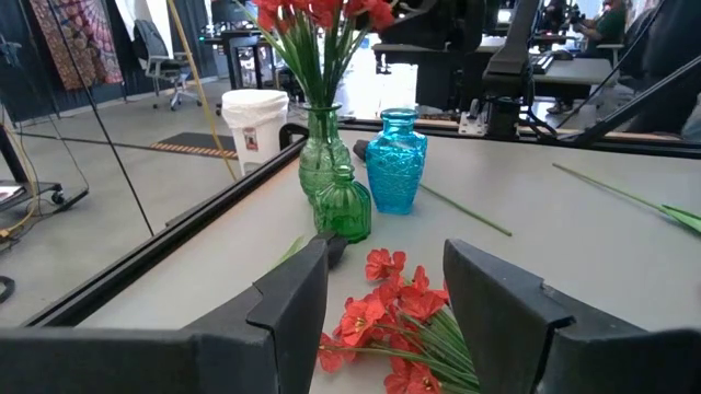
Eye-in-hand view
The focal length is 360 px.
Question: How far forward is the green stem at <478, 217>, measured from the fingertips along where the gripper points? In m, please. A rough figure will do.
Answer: around 0.32 m

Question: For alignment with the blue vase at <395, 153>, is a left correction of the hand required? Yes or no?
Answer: no

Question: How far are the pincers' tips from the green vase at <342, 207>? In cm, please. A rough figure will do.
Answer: around 29 cm

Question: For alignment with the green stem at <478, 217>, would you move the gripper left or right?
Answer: right

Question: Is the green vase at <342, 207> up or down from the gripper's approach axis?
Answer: down

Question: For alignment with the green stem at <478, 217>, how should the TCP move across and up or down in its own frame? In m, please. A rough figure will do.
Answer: 0.15 m right, 0.12 m down

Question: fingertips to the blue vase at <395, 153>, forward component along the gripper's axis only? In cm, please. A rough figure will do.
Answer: around 32 cm

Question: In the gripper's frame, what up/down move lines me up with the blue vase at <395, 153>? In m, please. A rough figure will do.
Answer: 0.04 m down

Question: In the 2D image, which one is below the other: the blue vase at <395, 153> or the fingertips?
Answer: the fingertips

